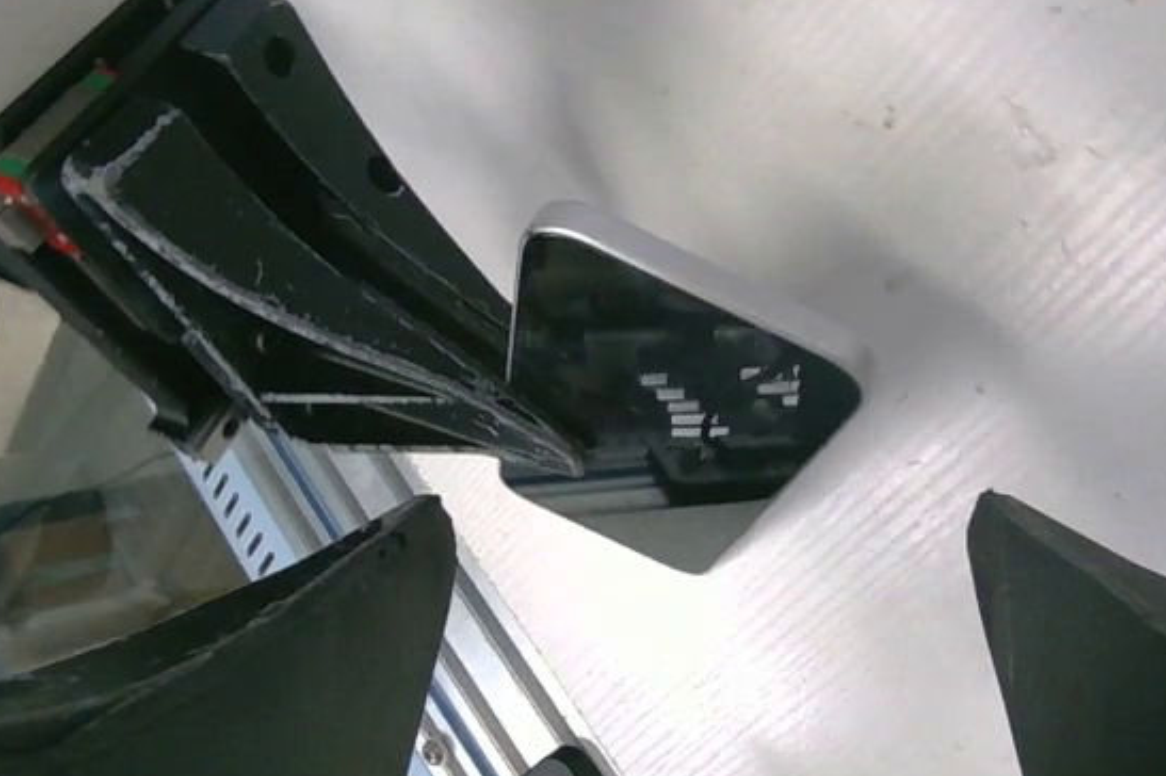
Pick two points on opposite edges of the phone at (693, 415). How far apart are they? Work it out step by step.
Real size ≈ 7.2 cm
Edges: (511, 330), (803, 466)
Apparent size = sqrt((803 - 511)^2 + (466 - 330)^2) = 322 px
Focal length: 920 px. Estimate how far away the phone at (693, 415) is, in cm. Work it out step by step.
Depth = focal length * real size / apparent size = 920 * 7.2 / 322 = 20.6 cm
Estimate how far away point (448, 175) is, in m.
0.33
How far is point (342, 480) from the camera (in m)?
0.38
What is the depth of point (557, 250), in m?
0.17
